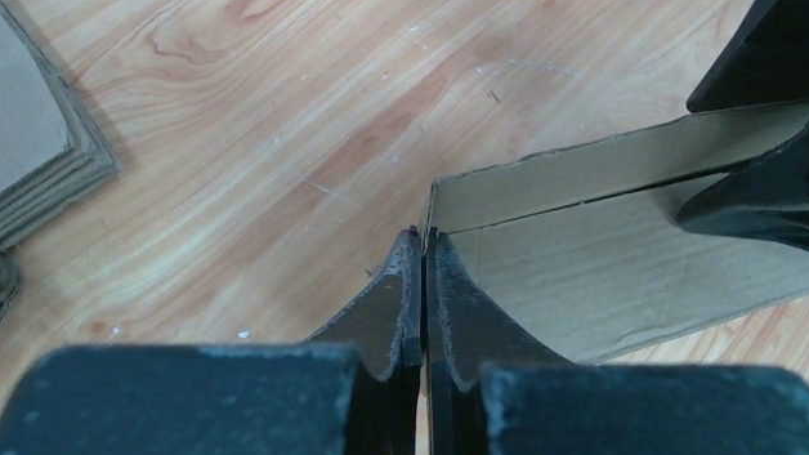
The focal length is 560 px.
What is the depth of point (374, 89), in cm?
28.1
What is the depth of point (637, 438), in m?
0.031
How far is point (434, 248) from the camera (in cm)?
12.8
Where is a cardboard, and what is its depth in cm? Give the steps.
Pixel: (608, 281)
Endpoints: (619, 136), (670, 337)
Apparent size = √((670 − 619)² + (337 − 136)²) = 207 px
True size ≈ 6.4 cm
Depth = focal length × true size ÷ apparent size = 560 × 6.4 ÷ 207 = 17.3 cm
